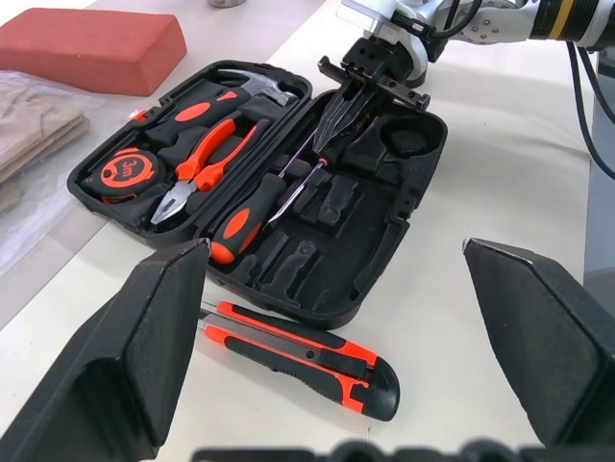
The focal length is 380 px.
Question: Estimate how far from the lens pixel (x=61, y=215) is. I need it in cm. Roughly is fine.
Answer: About 34 centimetres.

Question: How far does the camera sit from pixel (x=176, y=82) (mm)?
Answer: About 478 millimetres.

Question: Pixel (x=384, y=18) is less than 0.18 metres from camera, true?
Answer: No.

